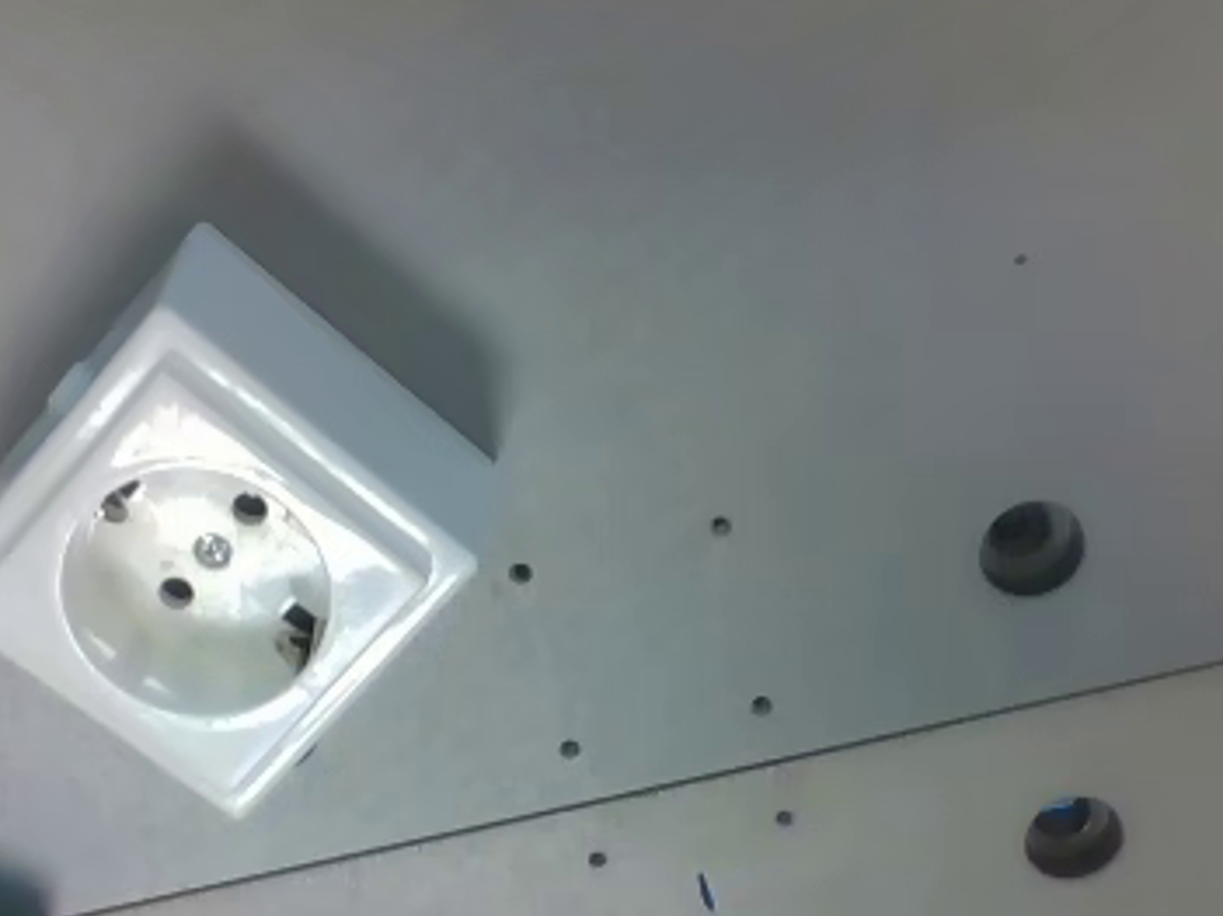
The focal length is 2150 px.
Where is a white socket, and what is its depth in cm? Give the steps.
Location: (231, 513)
Edge pixels: (77, 702), (364, 360)
Apparent size = sqrt((364 - 77)^2 + (702 - 360)^2) = 446 px
True size: about 7.1 cm
Distance = focal length * true size / apparent size = 2150 * 7.1 / 446 = 34.2 cm
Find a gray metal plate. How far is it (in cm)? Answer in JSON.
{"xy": [841, 224], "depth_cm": 34.8}
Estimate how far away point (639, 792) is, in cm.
39.7
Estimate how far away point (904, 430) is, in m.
0.36
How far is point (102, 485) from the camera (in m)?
0.31
